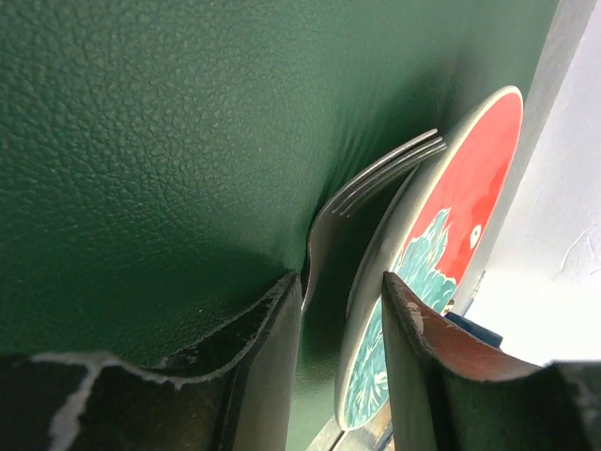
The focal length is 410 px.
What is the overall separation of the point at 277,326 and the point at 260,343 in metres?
0.014

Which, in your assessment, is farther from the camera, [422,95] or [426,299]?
[426,299]

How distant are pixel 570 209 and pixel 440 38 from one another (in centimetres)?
70.3

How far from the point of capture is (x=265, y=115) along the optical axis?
10.4 cm

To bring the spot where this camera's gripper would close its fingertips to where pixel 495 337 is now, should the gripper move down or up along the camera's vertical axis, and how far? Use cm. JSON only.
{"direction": "down", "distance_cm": 14.1}

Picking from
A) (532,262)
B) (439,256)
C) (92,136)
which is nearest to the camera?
(92,136)

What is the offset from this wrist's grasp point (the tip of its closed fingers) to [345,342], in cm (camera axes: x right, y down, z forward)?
(0.4, 2.7, 1.0)

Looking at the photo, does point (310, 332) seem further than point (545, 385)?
Yes

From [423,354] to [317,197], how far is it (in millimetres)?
78

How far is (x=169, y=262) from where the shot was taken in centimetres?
10.0

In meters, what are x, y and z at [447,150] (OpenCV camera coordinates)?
(0.056, -0.029, 0.151)

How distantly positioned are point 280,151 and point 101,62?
0.053 meters

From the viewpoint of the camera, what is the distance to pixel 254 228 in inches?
4.77

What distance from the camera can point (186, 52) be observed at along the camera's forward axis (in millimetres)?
80

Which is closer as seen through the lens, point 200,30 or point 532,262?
point 200,30

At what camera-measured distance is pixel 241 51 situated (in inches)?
3.54

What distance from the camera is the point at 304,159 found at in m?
0.126

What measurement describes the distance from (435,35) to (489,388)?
0.158 meters

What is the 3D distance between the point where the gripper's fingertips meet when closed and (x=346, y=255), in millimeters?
30

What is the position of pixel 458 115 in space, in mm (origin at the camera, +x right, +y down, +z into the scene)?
(94, -66, 232)

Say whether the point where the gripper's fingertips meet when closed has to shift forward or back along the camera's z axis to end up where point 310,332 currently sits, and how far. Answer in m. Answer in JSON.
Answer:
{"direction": "forward", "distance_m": 0.035}

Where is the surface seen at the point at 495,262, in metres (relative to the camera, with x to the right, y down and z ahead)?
(0.431, 0.082, 0.858)

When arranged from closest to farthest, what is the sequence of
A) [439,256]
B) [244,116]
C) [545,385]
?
[545,385], [244,116], [439,256]

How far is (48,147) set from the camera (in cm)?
6.9

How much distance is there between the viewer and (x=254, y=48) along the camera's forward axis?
92 millimetres

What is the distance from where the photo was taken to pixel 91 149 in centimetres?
7.4

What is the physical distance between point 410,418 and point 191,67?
0.083 metres
